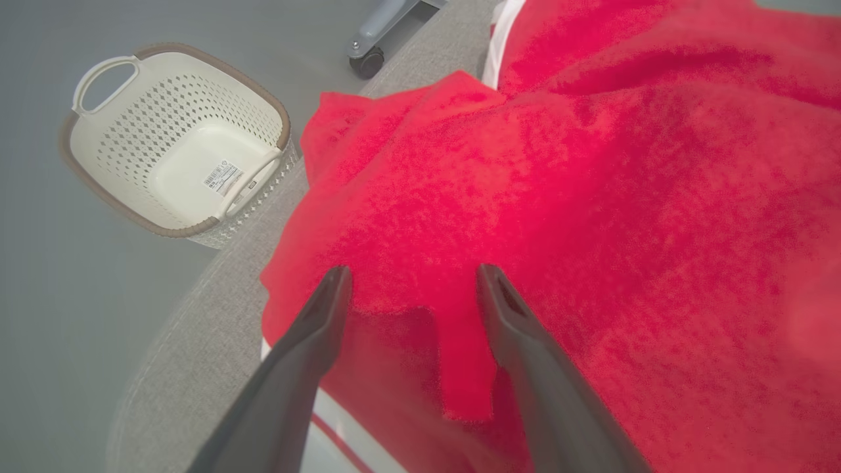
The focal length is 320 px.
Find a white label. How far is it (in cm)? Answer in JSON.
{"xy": [217, 178], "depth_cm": 56.0}
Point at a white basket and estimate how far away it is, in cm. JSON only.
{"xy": [179, 150], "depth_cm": 56.0}
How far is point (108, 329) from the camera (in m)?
0.54
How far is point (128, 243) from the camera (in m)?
0.58
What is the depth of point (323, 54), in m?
0.65
